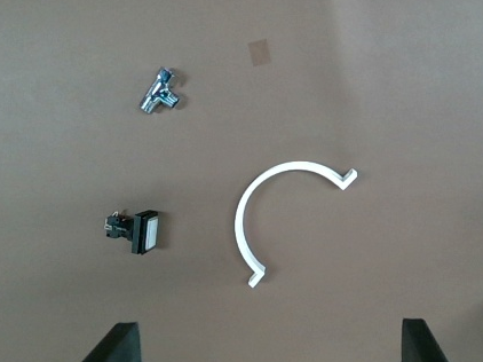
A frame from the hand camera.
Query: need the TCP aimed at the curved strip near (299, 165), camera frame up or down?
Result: Up
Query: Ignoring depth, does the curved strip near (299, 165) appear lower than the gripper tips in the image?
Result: No
